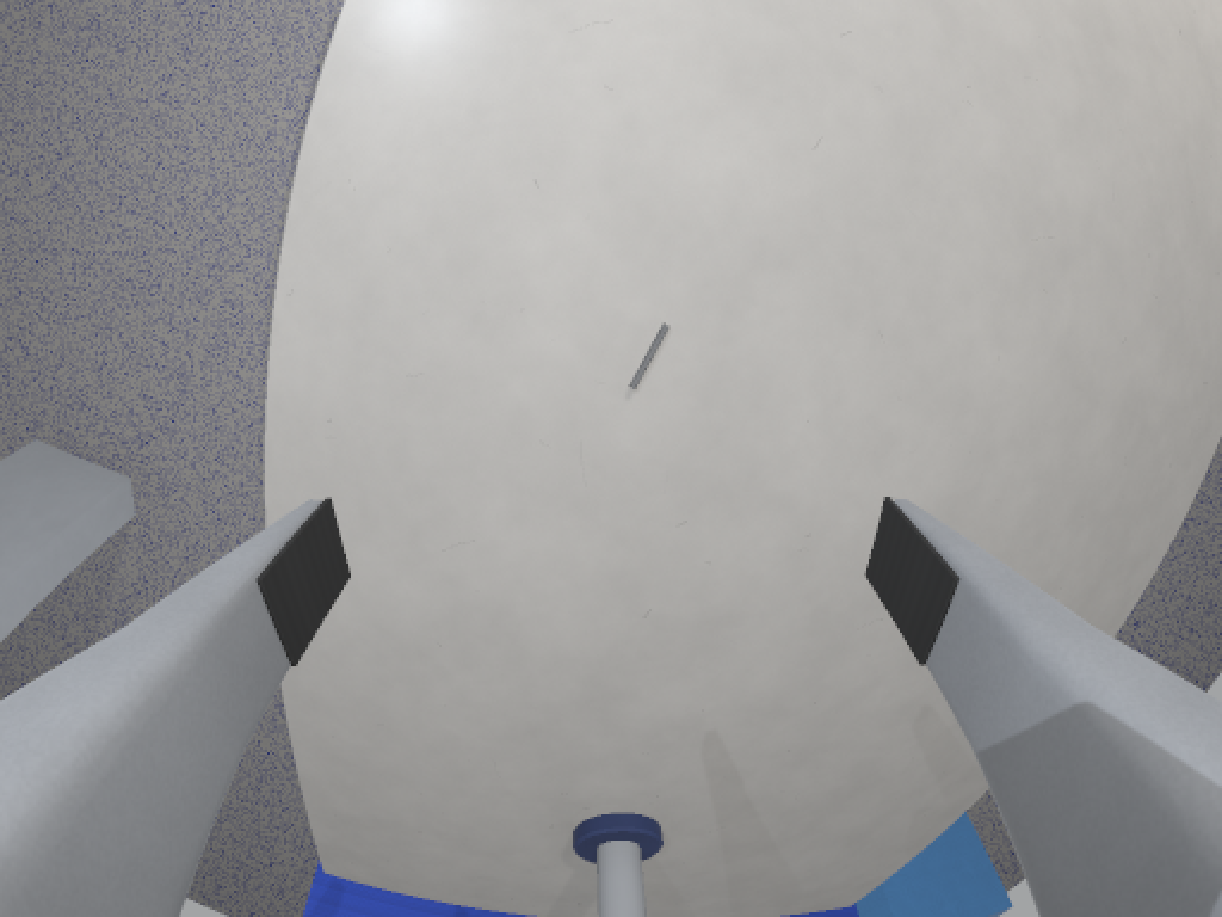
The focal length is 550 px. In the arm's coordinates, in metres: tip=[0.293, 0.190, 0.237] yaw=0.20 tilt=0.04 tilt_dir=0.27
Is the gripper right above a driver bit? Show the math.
Driver bit: pixel (647, 357)
Going straight down, the gripper lands at: (591, 332)
Error right in the picture ≈ 0.029 m
Error up in the picture ≈ -0.013 m
Picture right, in the arm's axes = (cos(yaw), sin(yaw)) = (cos(0.20), sin(0.20)) = (0.980, 0.199)
Picture up, in the arm's axes = (-sin(yaw), cos(yaw)) = (-0.199, 0.980)
Move = error right * picture right + error up * picture up = 0.029 * (0.980, 0.199) + (-0.013) * (-0.199, 0.980) = (0.031, -0.007) m
New position = tip + move = (0.293, 0.190) + (0.031, -0.007) = (0.324, 0.183) m
Length of the move = sqrt(0.031^2 + (-0.007)^2) = 0.032 m
Lined up (within 0.02 m)? 0.032 >= 0.02, so no
